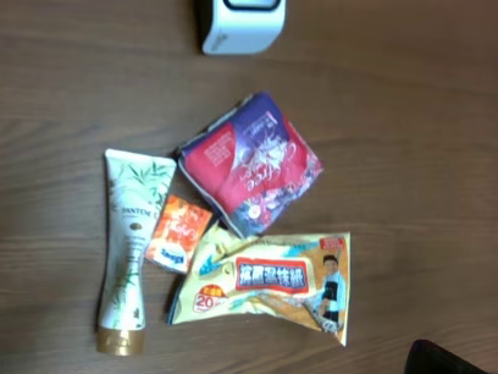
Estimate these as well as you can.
In the camera's view, which way would the white Pantene tube need to slide to line up with the cream snack packet at pixel (277,275): left or right? Right.
To carry the white Pantene tube over to the cream snack packet at pixel (277,275), should the arm head toward the right side of the frame? Yes.
